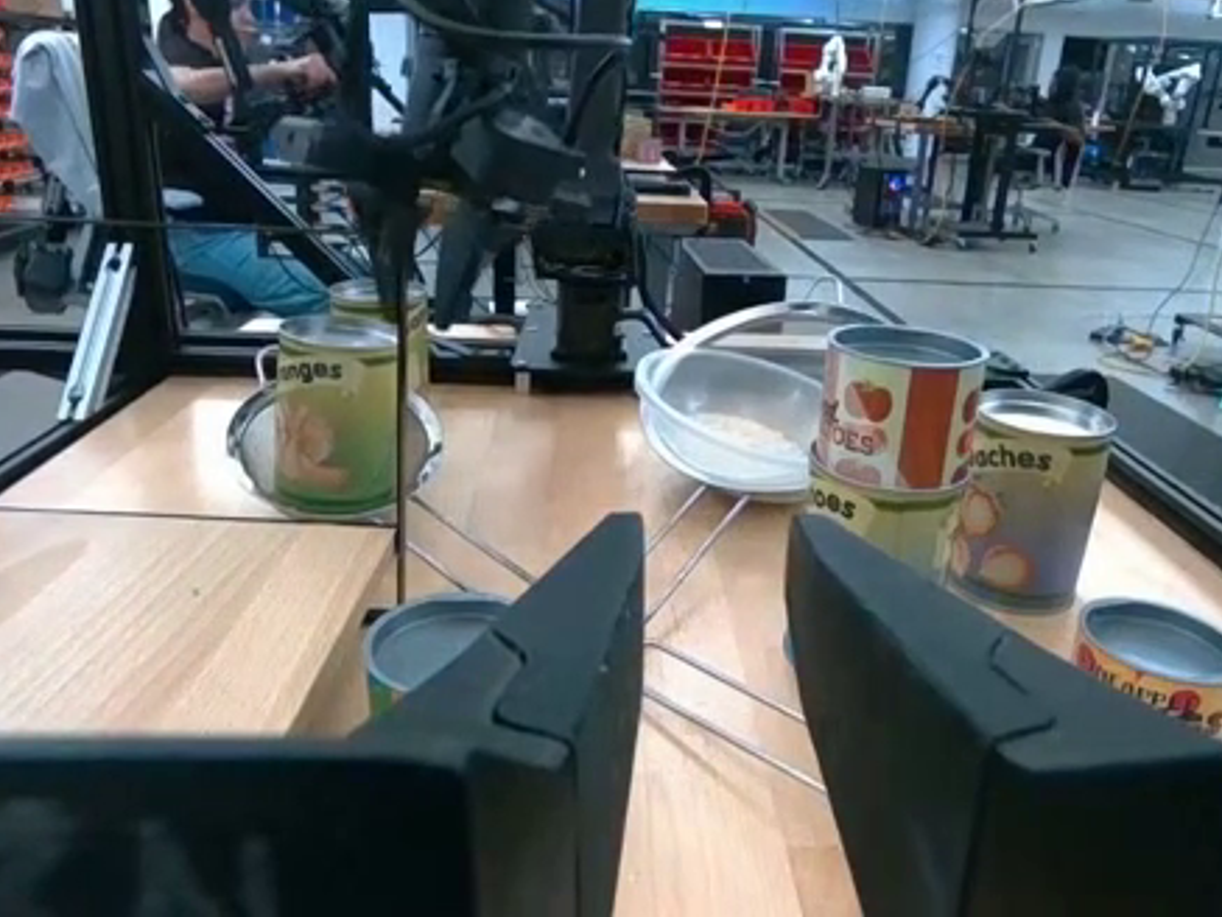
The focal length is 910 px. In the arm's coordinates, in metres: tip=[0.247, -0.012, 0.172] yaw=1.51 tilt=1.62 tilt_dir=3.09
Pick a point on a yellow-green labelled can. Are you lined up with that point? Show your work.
Yellow-green labelled can: at (336, 353)
Spot straight below the gripper: below the image
Offset right in the image ≈ -0.161 m
Offset up in the image ≈ 0.343 m
Image right, in the arm's axes = (cos(yaw), sin(yaw)) = (cos(1.51), sin(1.51)) = (0.061, 0.998)
Image up, in the arm's axes = (-sin(yaw), cos(yaw)) = (-0.998, 0.061)
Move = offset right · image right + offset up · image up = -0.161 · (0.061, 0.998) + 0.343 · (-0.998, 0.061) = (-0.352, -0.140) m
Target = tip + move = (0.247, -0.012) + (-0.352, -0.140) = (-0.105, -0.152) m
Length of the move = √((-0.352)² + (-0.140)²) = 0.379 m
Lined up (within 0.02 m)? 0.379 ≥ 0.02, so no
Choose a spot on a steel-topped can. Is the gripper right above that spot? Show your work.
Steel-topped can: at (901, 373)
Spot straight below the gripper: below the image
Offset right in the image ≈ 0.091 m
Offset up in the image ≈ 0.238 m
Image right, in the arm's axes = (cos(yaw), sin(yaw)) = (cos(1.51), sin(1.51)) = (0.061, 0.998)
Image up, in the arm's axes = (-sin(yaw), cos(yaw)) = (-0.998, 0.061)
Move = offset right · image right + offset up · image up = 0.091 · (0.061, 0.998) + 0.238 · (-0.998, 0.061) = (-0.232, 0.105) m
Target = tip + move = (0.247, -0.012) + (-0.232, 0.105) = (0.015, 0.093) m
Length of the move = √((-0.232)² + 0.105²) = 0.255 m
Lined up (within 0.02 m)? 0.255 ≥ 0.02, so no
